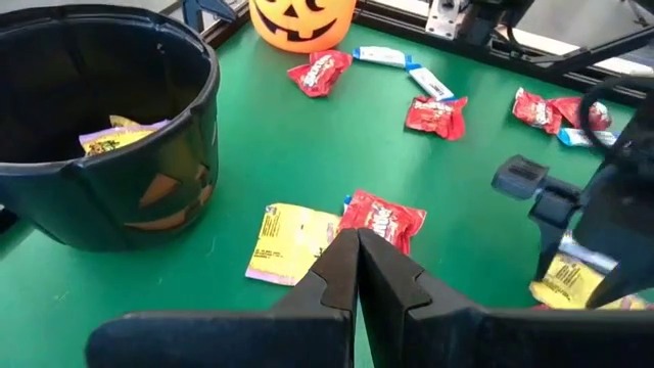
Range to the surface at (386, 215)? No need to be exact. Don't use digits.
Answer:
Three hundred twelve millimetres
Range to the surface at (19, 72)? No need to be exact. Don't use digits.
Answer:
Two hundred fifty millimetres
Range to the surface at (299, 284)? No need to be exact. Don't use digits.
Answer:
Sixty-seven millimetres
Range to the surface at (477, 237)? No need to be exact. Don't use digits.
Answer:
Three hundred thirty-six millimetres
Range to the surface at (573, 207)? No need to be exact. Don't use digits.
Answer:
Two hundred fifty-eight millimetres
Range to the surface at (168, 126)? No need to be exact. Don't use digits.
Answer:
One hundred eighty-six millimetres
the depth at the surface at (458, 248)? No need to be exact. Don't use digits.
Answer:
Three hundred twenty-four millimetres
how far apart the surface at (573, 207) and the surface at (458, 248)
No need to be exact. Don't use digits.
Answer:
One hundred four millimetres
